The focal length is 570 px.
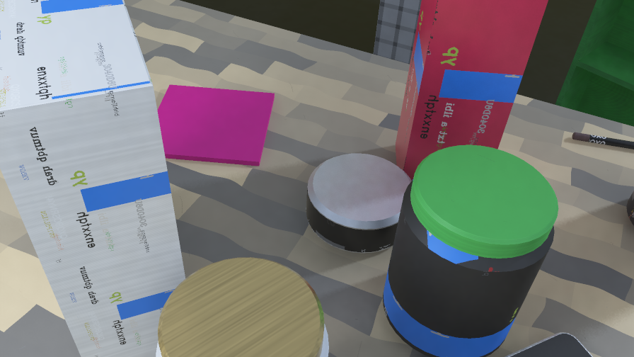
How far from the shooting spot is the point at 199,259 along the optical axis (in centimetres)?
42.8

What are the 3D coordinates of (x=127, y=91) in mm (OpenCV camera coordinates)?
(-70, -32, 212)

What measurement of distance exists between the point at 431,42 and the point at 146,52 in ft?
1.211

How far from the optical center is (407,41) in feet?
5.660

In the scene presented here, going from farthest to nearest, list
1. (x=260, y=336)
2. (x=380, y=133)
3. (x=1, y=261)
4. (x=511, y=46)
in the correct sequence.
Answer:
(x=380, y=133) → (x=1, y=261) → (x=511, y=46) → (x=260, y=336)

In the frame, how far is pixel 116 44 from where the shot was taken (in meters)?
0.234

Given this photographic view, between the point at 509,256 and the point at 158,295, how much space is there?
0.604 ft

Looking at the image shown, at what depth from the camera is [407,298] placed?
1.161 feet

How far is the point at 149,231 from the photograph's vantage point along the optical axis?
0.859ft

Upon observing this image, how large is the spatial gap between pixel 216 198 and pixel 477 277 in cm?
24.1

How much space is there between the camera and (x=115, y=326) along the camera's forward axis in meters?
0.296

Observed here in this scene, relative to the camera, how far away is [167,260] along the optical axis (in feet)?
0.914

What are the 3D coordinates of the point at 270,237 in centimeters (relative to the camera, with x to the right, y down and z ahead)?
(-3.6, 4.6, 44.8)

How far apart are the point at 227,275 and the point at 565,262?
296 millimetres

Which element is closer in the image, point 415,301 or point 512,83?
point 415,301

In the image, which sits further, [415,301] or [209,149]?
[209,149]

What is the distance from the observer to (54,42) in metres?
0.232
